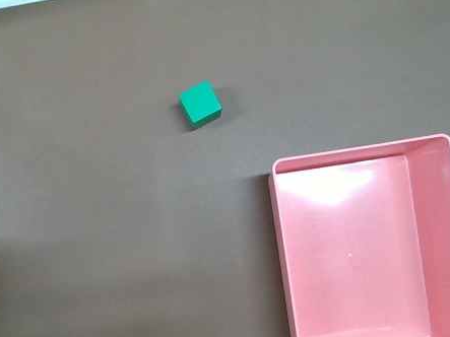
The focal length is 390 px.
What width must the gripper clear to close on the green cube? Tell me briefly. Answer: 5.3 centimetres wide.
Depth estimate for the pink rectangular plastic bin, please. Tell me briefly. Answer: Maybe 62.2 centimetres.
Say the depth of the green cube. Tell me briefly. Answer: Depth: 58.9 centimetres.
